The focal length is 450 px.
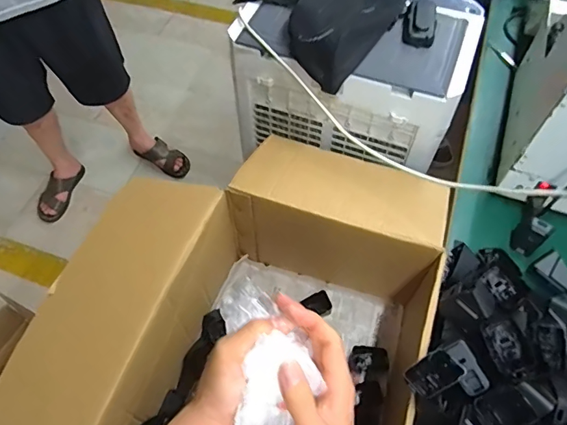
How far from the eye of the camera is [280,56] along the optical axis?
33.56 inches

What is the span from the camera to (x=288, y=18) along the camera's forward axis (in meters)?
0.876

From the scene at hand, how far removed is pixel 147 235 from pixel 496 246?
593mm

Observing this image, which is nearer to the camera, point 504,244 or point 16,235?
point 504,244

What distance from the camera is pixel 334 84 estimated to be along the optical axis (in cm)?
80.2

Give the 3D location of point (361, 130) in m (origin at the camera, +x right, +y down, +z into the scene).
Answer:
(0.159, -0.167, 0.934)

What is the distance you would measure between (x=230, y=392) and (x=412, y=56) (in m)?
0.681

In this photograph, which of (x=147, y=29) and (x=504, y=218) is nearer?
(x=504, y=218)

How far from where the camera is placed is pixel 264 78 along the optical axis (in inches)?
35.70

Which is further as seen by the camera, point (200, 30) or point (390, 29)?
point (200, 30)

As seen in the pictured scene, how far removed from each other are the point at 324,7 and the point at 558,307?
619 millimetres

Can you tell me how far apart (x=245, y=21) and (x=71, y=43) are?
62.7 cm

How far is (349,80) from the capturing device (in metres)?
0.828

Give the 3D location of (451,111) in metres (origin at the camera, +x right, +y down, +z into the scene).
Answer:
(0.291, -0.176, 0.799)

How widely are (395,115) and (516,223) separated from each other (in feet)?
0.936

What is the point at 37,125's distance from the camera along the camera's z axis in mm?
1590

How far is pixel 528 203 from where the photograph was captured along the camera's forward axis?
79.6 centimetres

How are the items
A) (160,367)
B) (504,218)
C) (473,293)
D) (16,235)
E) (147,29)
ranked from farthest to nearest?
(147,29), (16,235), (504,218), (160,367), (473,293)

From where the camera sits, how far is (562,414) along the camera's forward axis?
565 mm

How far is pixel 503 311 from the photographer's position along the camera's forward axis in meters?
0.629

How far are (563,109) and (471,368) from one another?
0.373 meters

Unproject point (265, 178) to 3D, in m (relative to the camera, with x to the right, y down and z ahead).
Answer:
(-0.032, -0.059, 0.795)

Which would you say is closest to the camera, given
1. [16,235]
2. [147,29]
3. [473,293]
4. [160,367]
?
[473,293]
